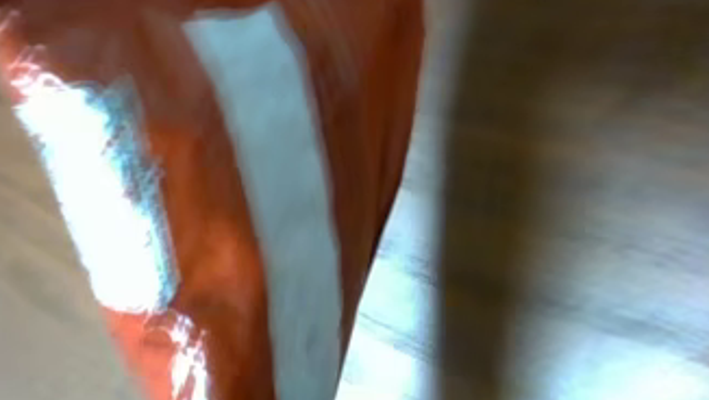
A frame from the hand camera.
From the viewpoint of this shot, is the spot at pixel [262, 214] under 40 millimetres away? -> no
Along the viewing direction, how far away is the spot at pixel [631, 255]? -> 120 millimetres
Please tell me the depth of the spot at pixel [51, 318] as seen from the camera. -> 200 millimetres
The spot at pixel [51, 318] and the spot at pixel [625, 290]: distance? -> 156 millimetres
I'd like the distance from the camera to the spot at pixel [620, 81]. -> 112 millimetres
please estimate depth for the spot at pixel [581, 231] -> 122 millimetres
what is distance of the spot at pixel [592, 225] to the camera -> 121 millimetres
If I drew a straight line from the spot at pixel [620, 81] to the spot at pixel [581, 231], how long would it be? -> 25 millimetres
